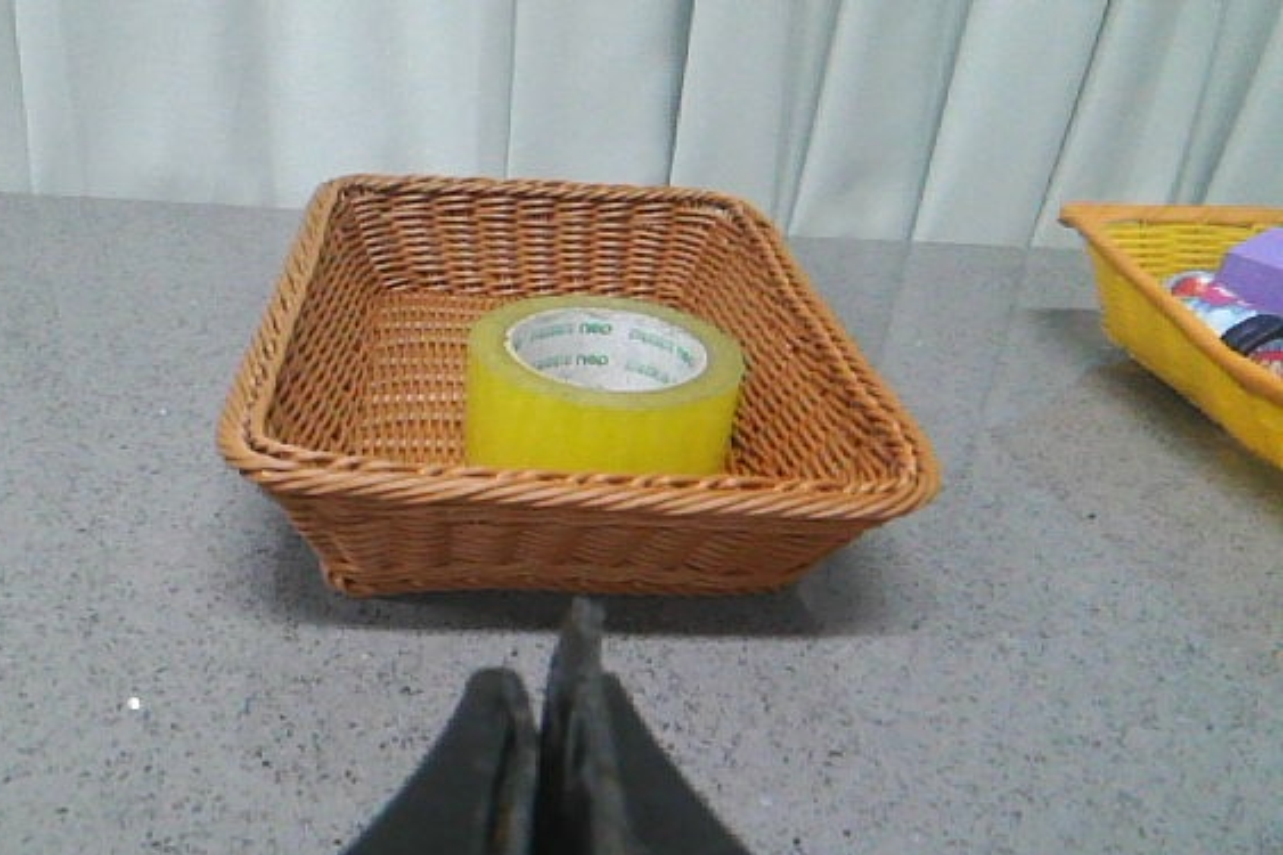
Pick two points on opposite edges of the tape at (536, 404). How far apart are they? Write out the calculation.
True span ≈ 10.4 cm
Edges: (468, 379), (739, 389)
Span in the image = √((739 − 468)² + (389 − 379)²) = 271 px
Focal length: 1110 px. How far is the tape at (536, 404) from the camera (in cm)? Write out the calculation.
Distance from the camera = focal length × true span / span in the image = 1110 × 10.4 / 271 = 42.6 cm
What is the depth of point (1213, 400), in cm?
54.6
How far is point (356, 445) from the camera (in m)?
0.473
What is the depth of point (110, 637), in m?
0.368
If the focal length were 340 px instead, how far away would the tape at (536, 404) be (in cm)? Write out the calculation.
Distance from the camera = focal length × true span / span in the image = 340 × 10.4 / 271 = 13.0 cm
